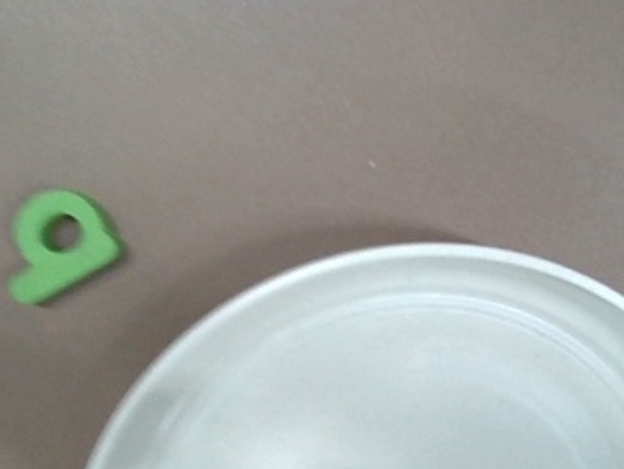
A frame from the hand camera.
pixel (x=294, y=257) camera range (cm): 21.9
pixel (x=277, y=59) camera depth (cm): 21.5
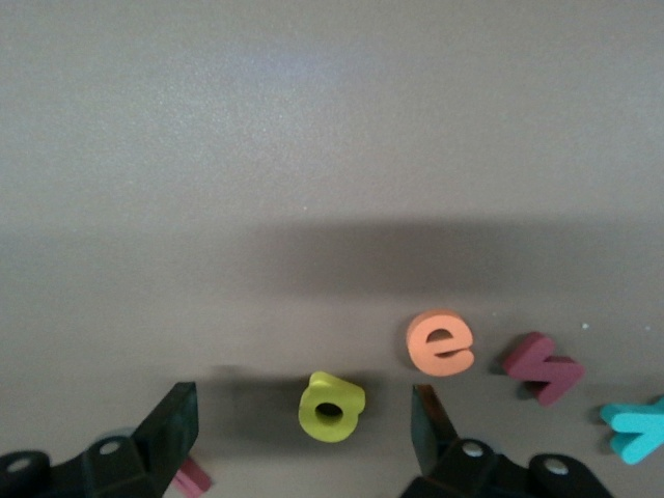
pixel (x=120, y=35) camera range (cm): 15.0
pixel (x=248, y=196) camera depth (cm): 15.8
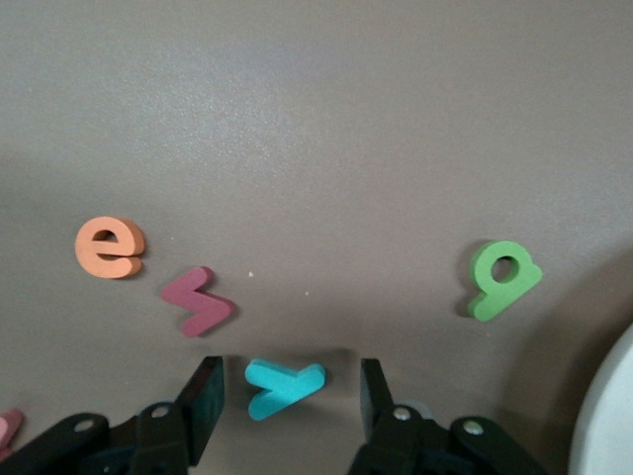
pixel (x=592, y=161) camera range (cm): 15.9
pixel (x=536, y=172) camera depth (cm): 15.9
